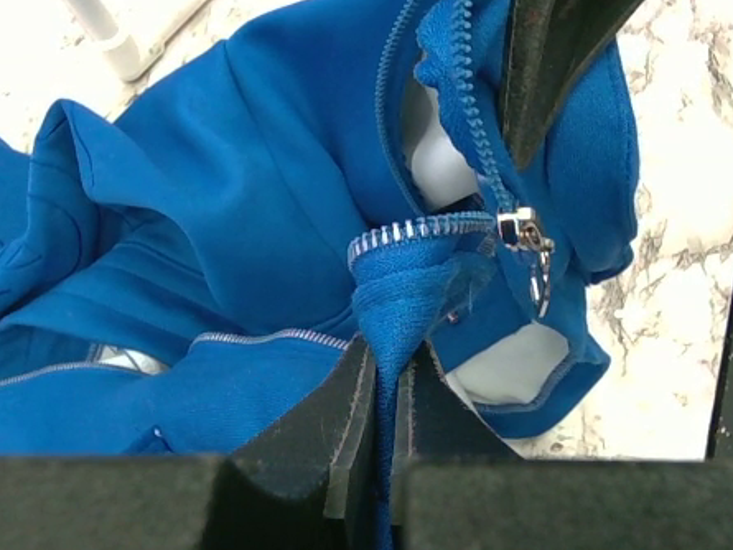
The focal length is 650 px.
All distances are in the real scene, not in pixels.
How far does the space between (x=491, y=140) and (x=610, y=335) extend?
12.93 inches

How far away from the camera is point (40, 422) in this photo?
1.148 feet

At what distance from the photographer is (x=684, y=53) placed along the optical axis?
524 mm

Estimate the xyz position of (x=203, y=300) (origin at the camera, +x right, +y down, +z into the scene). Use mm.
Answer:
(-99, 16, 405)

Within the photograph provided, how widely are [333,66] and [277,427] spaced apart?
30.4 centimetres

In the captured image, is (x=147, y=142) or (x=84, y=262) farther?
(x=84, y=262)

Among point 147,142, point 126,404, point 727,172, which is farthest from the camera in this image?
point 727,172

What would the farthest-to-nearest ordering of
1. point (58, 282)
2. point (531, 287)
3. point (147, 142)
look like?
point (58, 282) → point (147, 142) → point (531, 287)

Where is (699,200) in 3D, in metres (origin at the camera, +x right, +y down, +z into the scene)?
(0.253, -0.057, 0.469)

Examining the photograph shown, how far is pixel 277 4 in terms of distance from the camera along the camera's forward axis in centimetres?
59.6

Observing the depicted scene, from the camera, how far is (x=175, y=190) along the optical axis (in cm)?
33.9

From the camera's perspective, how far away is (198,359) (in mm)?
251

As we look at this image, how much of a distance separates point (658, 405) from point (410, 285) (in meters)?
0.359

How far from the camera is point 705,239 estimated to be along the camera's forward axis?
0.456m

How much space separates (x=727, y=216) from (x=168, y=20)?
492mm

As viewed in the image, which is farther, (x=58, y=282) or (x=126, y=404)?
(x=58, y=282)

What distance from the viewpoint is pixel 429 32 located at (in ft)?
0.461

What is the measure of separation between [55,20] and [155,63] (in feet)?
0.398

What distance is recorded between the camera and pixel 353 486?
0.079 metres

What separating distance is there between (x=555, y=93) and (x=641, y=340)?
32.2 cm

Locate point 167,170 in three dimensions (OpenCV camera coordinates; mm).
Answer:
(-105, -56, 352)

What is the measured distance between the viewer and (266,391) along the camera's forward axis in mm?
202

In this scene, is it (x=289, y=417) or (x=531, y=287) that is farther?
(x=531, y=287)
